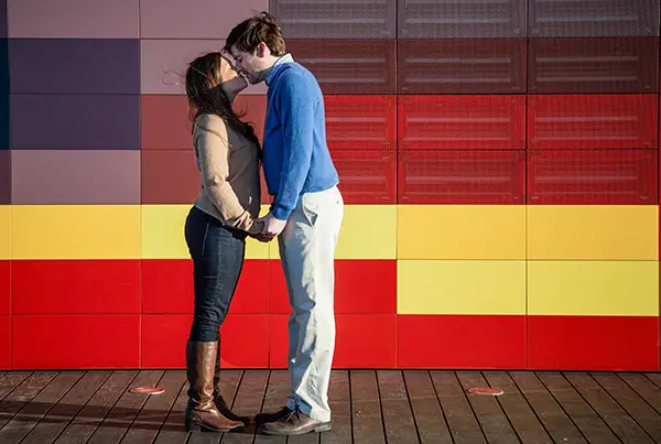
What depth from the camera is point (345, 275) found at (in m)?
4.45

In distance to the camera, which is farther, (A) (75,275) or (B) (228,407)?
(A) (75,275)

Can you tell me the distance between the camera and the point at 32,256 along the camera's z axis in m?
4.45

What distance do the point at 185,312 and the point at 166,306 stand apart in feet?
0.28

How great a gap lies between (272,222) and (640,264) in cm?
200

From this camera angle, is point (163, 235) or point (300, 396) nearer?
point (300, 396)

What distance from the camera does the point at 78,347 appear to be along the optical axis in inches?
176

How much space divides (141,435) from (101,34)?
6.27 ft

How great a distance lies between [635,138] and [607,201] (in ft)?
0.98

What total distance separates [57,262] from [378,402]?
5.26ft

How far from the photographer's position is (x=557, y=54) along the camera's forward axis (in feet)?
14.4

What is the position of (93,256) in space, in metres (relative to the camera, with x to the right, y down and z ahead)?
(-1.05, 0.15, 4.44)

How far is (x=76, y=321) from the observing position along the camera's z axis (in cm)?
446

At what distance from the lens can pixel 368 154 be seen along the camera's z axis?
442 cm

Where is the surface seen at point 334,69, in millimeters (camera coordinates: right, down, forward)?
(17, -669, 4414)

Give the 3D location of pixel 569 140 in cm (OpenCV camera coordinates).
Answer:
(105, -36, 441)

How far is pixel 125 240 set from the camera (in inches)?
175

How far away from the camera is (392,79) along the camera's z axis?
14.5 ft

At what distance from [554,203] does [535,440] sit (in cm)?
145

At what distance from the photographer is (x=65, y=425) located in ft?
11.3
